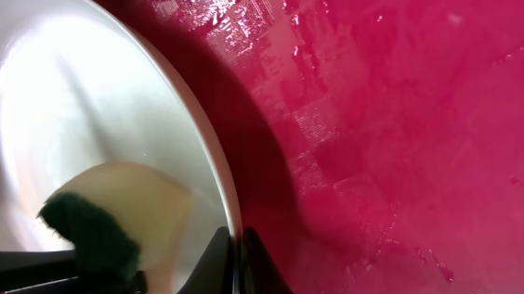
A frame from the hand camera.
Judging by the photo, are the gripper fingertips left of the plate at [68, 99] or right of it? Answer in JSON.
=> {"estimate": "right"}
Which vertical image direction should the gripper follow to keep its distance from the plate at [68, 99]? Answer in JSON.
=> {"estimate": "down"}
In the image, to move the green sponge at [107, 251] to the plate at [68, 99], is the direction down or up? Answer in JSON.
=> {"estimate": "up"}
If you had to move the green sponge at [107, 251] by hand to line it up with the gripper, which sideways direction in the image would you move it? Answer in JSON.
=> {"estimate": "right"}
